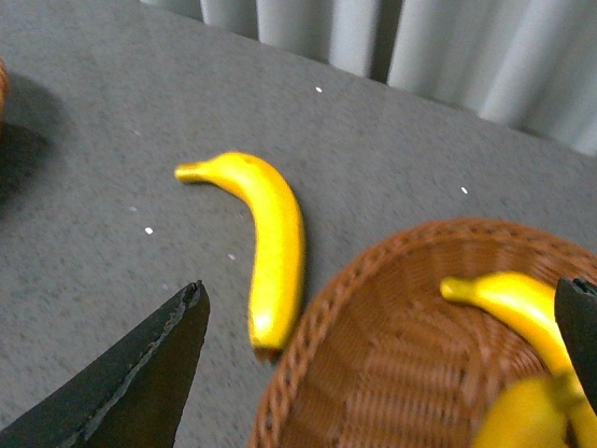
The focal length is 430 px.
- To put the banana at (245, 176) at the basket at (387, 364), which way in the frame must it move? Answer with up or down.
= down
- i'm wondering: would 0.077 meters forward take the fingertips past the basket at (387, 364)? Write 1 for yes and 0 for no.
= 0
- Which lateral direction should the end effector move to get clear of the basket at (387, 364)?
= left
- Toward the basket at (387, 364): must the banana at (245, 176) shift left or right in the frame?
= right
